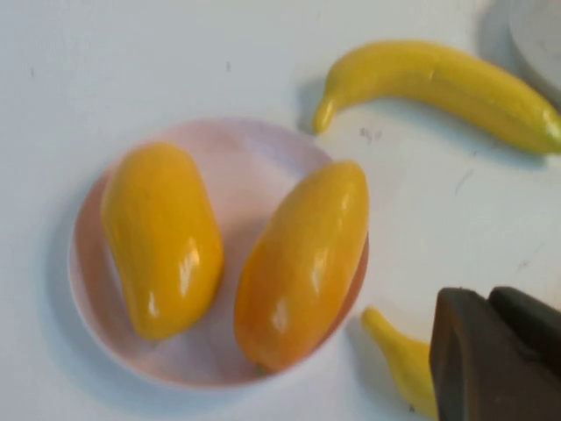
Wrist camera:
lens-to-surface at (263, 346) distance: 10.5 inches
spatial distance the surface at (173, 131) to the surface at (398, 129): 6.3 inches
direct distance the surface at (314, 354)–the surface at (465, 163): 7.0 inches
farther object (the surface at (314, 354) | the surface at (398, 129)): The surface at (398, 129)
the surface at (173, 131) depth estimate: 14.5 inches
the surface at (412, 311) depth: 12.5 inches
